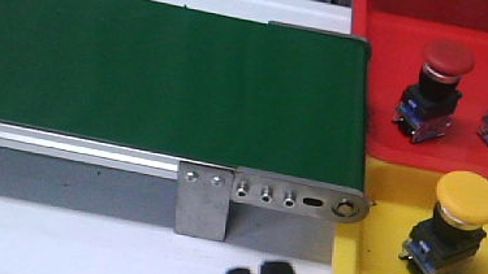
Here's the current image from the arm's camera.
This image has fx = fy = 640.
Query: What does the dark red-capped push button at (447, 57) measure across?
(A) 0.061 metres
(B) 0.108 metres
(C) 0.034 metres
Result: (C)
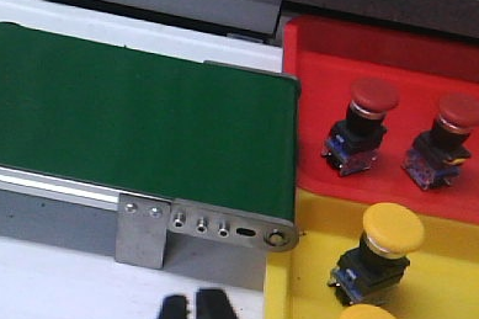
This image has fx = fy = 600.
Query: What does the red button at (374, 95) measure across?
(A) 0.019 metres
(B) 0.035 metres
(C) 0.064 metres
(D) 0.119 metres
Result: (B)
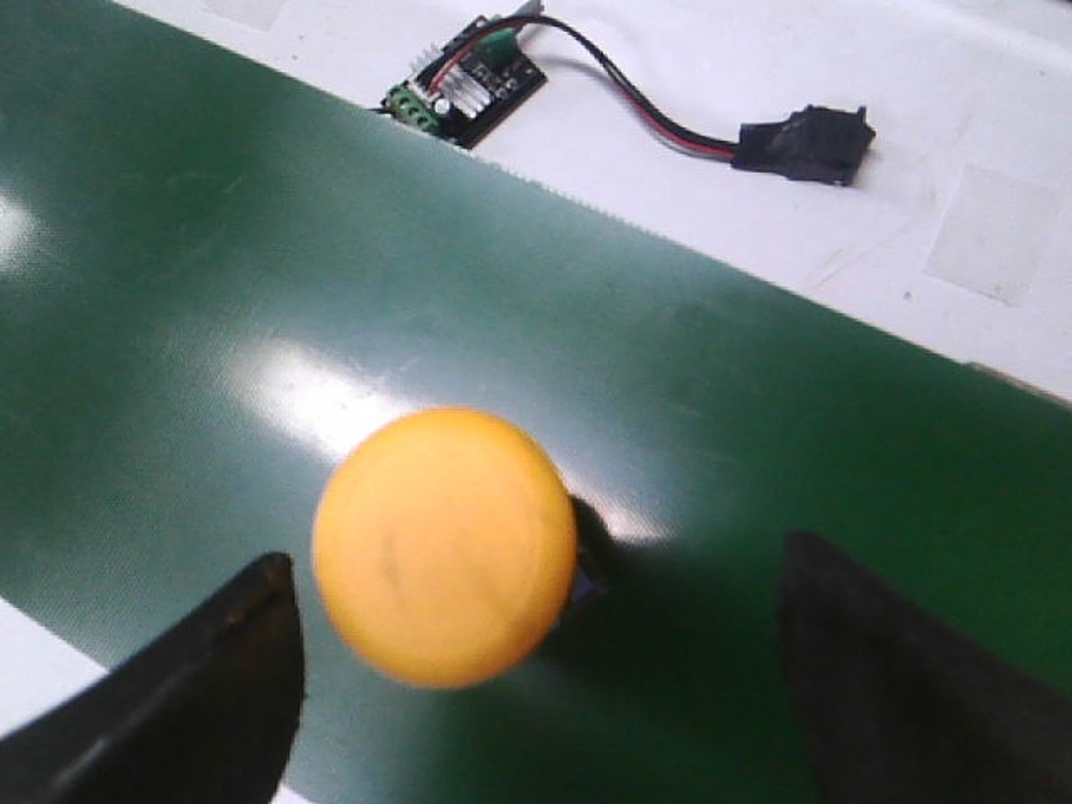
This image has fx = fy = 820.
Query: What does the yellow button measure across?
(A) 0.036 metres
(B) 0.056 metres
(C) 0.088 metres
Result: (A)
